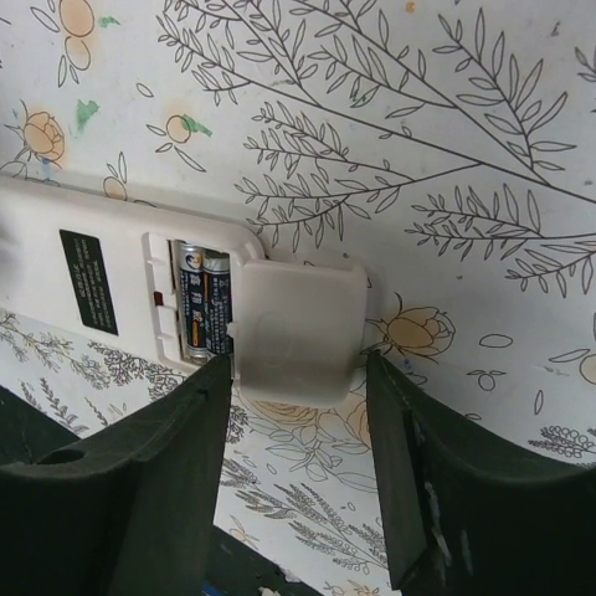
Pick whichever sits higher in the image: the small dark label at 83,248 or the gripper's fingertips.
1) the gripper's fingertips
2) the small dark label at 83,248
2) the small dark label at 83,248
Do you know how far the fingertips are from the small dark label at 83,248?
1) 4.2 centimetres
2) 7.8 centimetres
2) 7.8 centimetres
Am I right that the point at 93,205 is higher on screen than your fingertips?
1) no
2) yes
2) yes
